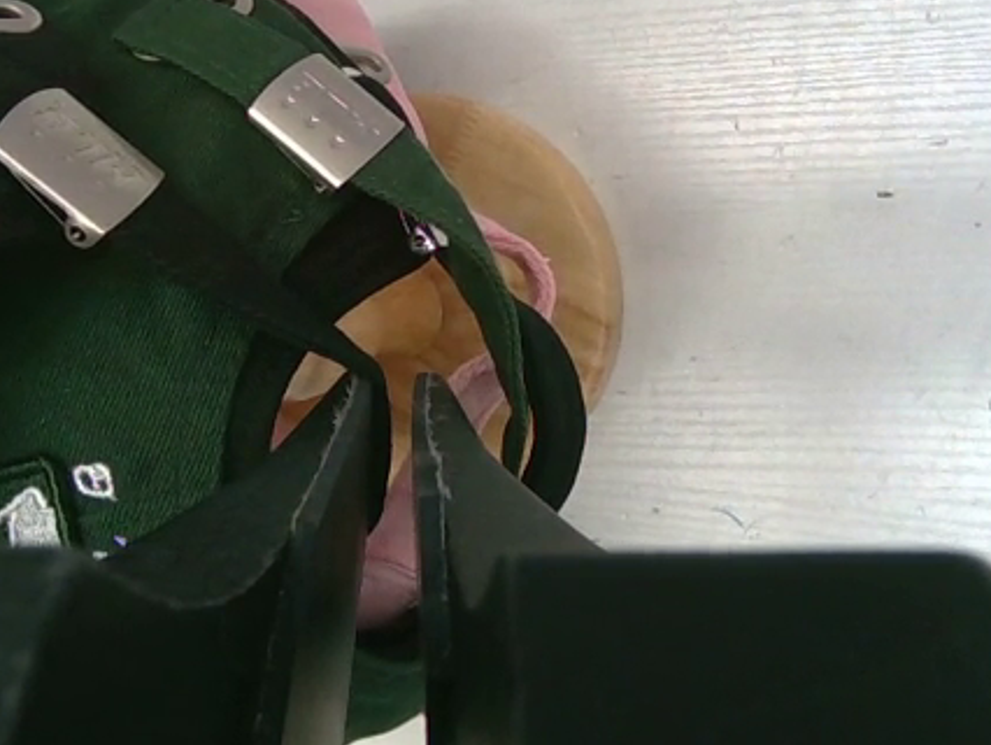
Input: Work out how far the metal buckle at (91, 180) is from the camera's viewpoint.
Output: 0.132 metres
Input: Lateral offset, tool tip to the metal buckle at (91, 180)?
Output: left 0.043 metres
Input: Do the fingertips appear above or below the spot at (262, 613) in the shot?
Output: above
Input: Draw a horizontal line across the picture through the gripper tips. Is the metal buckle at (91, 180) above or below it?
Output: above
